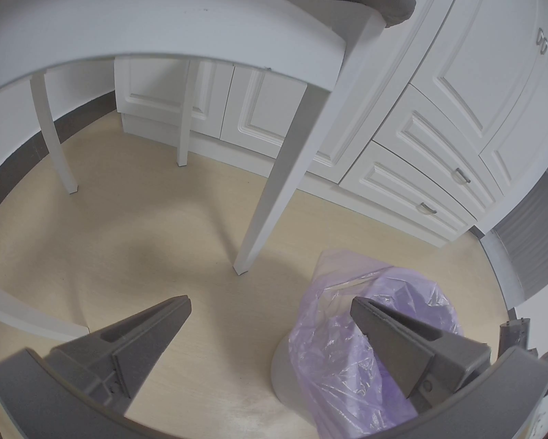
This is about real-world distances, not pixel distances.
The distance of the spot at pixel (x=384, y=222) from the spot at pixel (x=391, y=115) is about 45.0 centimeters.
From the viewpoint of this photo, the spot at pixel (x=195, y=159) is 52.8 centimeters away.
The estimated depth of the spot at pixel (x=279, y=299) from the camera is 35.5 centimeters.
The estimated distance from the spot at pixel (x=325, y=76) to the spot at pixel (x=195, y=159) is 53.2 centimeters.
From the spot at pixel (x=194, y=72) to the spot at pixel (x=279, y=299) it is 52.9 centimeters.
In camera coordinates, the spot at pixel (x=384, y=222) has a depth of 68.0 centimeters.
